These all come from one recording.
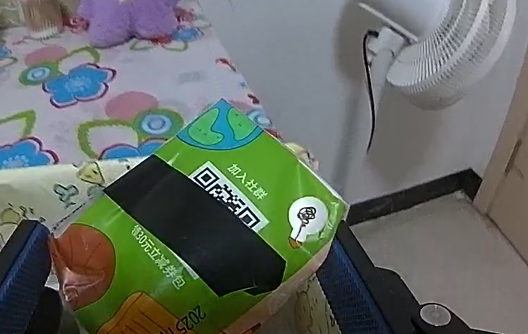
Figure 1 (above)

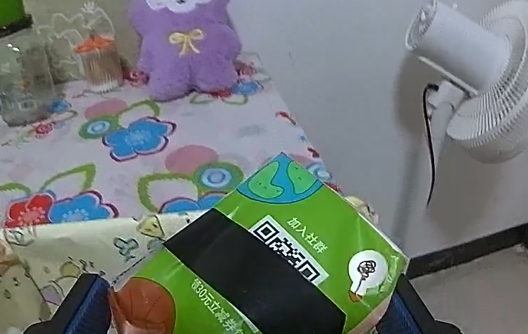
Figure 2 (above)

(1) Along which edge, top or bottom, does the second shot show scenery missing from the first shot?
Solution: Top
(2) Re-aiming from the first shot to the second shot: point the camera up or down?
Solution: Up
